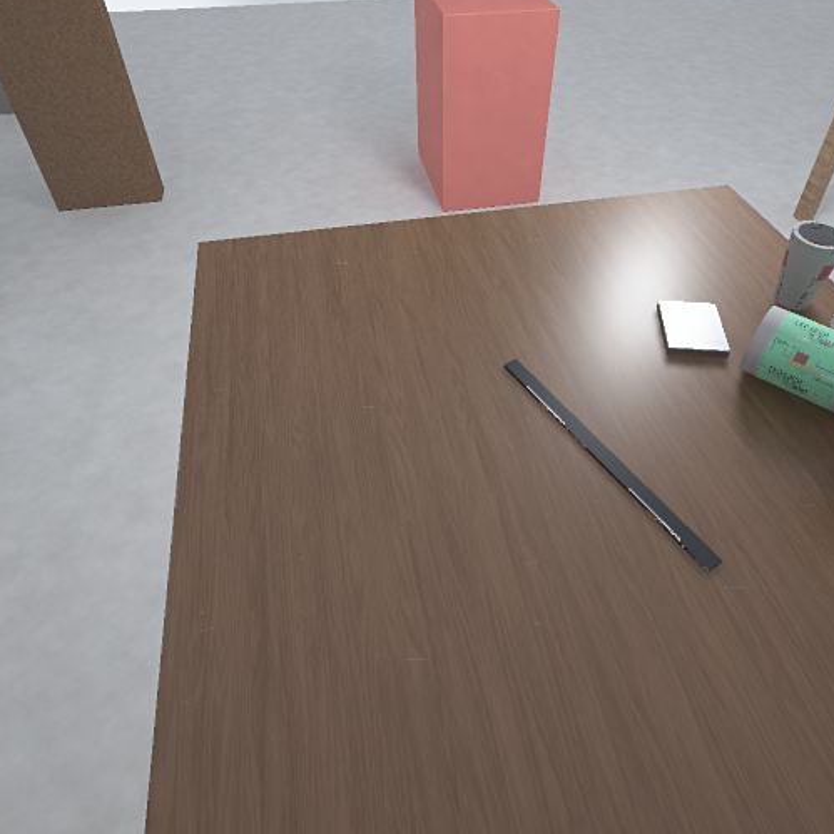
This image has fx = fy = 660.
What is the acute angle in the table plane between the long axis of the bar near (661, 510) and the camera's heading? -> 28 degrees
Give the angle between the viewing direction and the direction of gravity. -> 42 degrees
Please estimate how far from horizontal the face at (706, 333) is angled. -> 0 degrees
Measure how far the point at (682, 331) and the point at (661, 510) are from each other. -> 224 mm
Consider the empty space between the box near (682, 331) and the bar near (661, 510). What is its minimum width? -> 136 mm
